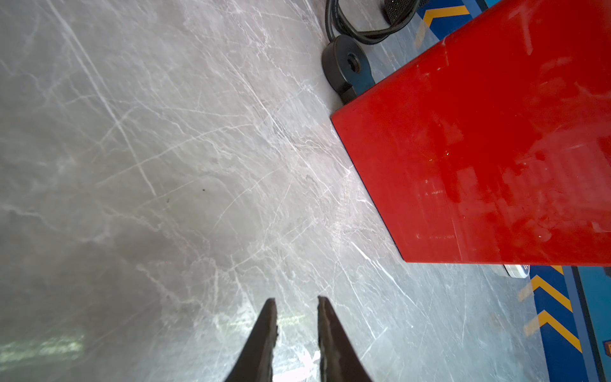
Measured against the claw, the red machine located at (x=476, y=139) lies right.
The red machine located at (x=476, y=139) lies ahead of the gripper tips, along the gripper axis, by 9 cm.
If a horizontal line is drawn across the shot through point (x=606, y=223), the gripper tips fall below it.
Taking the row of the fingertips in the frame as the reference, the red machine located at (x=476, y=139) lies above it.
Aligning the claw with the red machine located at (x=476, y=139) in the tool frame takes 13 cm right and 5 cm up.
